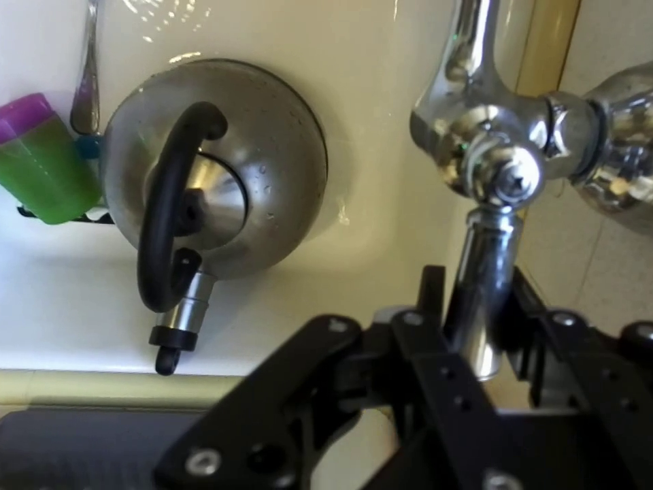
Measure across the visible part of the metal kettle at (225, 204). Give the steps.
Real size ≈ 17.4 cm
Edges: (123, 235), (326, 175)
Size in pixels = √((326 − 123)² + (235 − 175)²) = 212 px
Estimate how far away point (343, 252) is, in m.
0.535
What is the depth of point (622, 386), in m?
0.094
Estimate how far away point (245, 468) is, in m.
0.082
